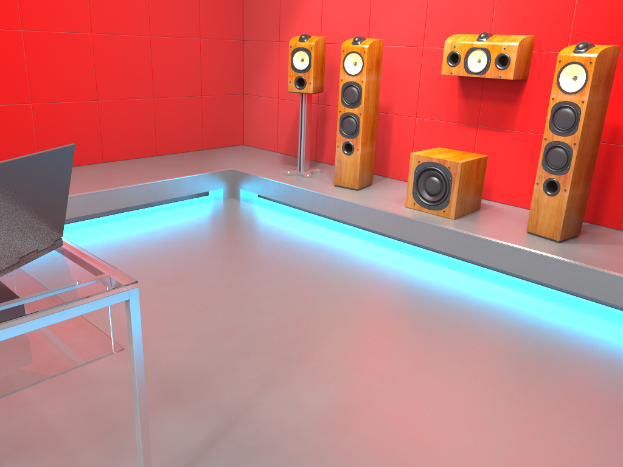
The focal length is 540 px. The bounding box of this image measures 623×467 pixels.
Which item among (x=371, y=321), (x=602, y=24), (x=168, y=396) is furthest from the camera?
(x=602, y=24)

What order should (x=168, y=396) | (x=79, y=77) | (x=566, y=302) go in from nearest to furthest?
(x=168, y=396), (x=566, y=302), (x=79, y=77)

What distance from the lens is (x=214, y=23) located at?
4875 millimetres

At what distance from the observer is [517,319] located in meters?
2.65

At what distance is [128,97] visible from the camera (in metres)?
4.45

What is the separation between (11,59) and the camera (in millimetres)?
3761

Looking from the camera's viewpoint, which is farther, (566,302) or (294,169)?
(294,169)

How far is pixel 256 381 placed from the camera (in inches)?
81.7

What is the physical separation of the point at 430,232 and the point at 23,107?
301 cm

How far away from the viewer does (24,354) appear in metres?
1.33

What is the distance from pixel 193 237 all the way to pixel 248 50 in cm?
237

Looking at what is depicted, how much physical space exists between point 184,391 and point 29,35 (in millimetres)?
3082

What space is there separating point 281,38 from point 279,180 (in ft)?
5.02

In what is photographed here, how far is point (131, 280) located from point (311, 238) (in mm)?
2408

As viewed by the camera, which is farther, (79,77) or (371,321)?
(79,77)

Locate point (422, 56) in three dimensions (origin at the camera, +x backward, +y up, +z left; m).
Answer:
(-3.91, 1.28, -0.80)

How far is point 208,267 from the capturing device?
3.11 m

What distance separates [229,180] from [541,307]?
2619 millimetres

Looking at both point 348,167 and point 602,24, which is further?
point 348,167

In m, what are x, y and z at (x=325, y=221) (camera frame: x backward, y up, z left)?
(-4.02, 0.09, -0.11)

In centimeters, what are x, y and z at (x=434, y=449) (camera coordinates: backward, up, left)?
(-176, -70, -40)

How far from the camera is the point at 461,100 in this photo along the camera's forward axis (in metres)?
3.77

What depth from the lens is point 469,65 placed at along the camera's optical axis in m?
3.44
